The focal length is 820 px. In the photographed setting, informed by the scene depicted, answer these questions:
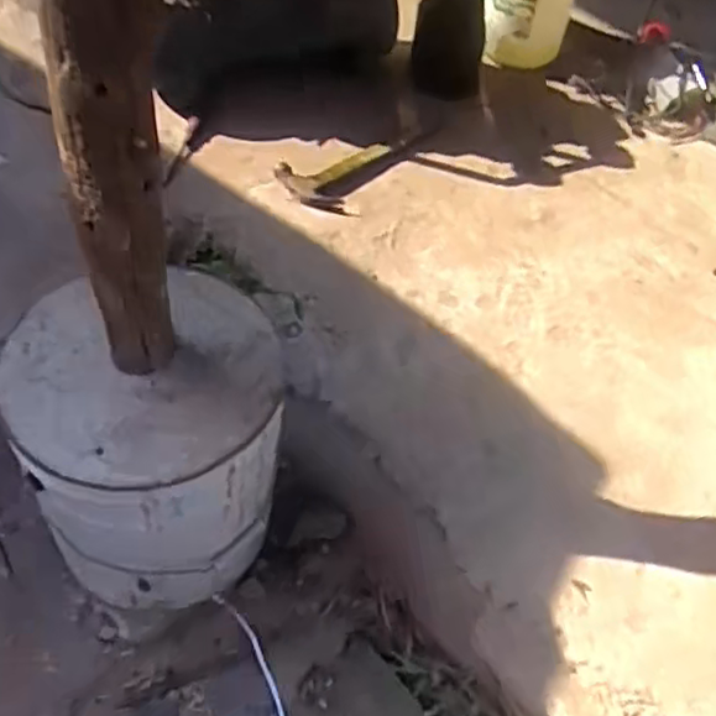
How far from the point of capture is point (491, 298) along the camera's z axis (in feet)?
4.165

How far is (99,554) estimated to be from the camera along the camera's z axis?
3.208ft

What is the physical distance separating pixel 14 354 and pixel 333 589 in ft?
1.788

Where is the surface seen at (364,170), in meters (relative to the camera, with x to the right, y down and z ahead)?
(0.012, -0.320, 1.374)

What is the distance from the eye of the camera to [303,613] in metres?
1.209

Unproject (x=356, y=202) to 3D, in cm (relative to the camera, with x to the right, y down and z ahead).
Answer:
(0.0, -26.5, 137.5)

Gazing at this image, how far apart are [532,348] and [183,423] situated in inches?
22.60

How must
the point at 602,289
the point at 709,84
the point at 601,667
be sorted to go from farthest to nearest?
the point at 709,84 > the point at 602,289 > the point at 601,667

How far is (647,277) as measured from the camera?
1305mm

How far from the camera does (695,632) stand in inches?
39.58

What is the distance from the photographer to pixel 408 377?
4.010ft

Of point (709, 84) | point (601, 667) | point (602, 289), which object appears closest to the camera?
point (601, 667)

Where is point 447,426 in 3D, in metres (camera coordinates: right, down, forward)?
(0.130, 0.097, 1.181)

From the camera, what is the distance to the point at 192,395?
0.906m

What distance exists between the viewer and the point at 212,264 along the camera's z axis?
1272mm

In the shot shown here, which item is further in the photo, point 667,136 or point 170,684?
point 667,136

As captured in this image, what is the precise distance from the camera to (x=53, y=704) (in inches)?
43.54

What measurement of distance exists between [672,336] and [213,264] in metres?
0.727

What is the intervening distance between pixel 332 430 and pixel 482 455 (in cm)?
21.8

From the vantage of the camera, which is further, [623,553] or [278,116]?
[278,116]

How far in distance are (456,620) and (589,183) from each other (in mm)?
768

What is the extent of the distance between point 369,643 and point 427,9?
3.569 feet

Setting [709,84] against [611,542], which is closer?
[611,542]
